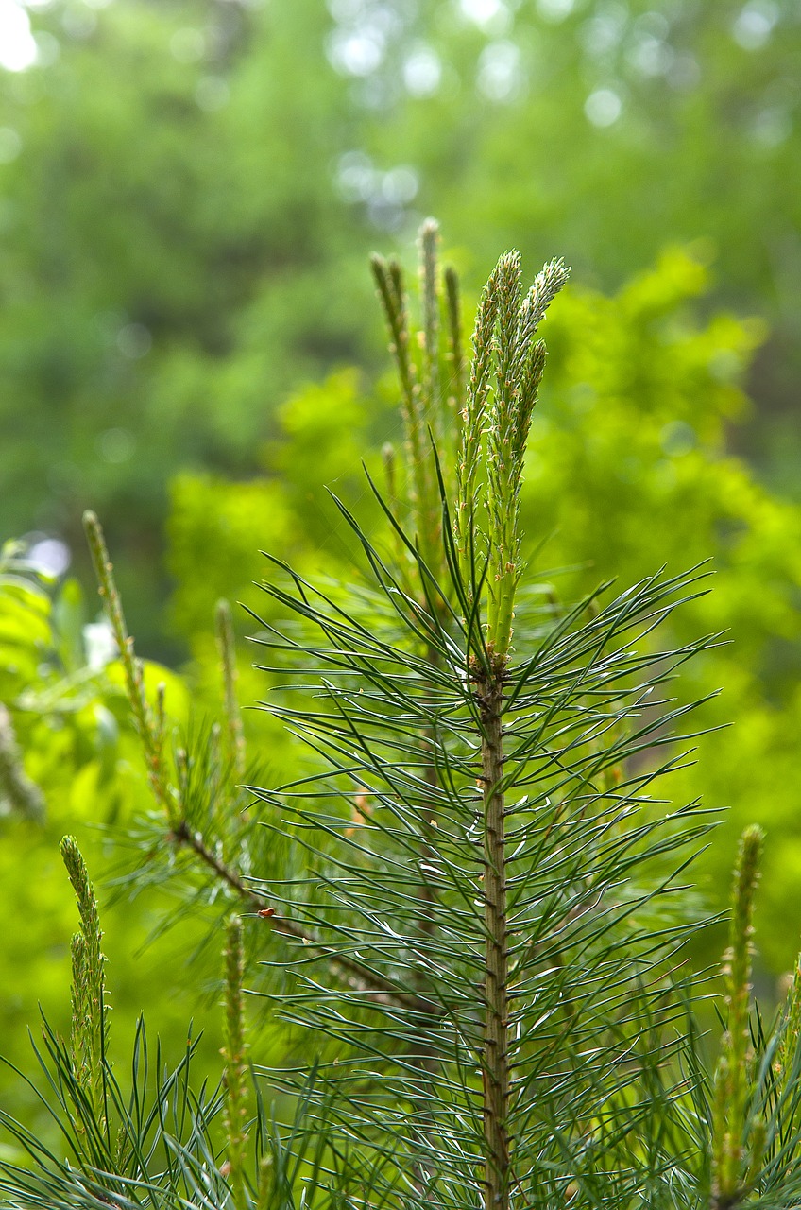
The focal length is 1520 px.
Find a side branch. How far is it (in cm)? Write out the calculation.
Pixel: (301, 934)
Endpoints: (171, 835), (434, 1011)
Apparent size = √((434 - 171)² + (1011 - 835)²) = 316 px
True size ≈ 12.1 cm
Depth = focal length · true size / apparent size = 1520 · 12.1 / 316 = 58.2 cm
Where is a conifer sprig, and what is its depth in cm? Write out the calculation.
Pixel: (129, 668)
Endpoints: (89, 510), (173, 821)
Apparent size = √((173 - 89)² + (821 - 510)²) = 322 px
True size ≈ 12.4 cm
Depth = focal length · true size / apparent size = 1520 · 12.4 / 322 = 58.5 cm
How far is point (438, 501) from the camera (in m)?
0.615
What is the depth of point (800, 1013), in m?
0.435
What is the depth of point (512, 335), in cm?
42.9
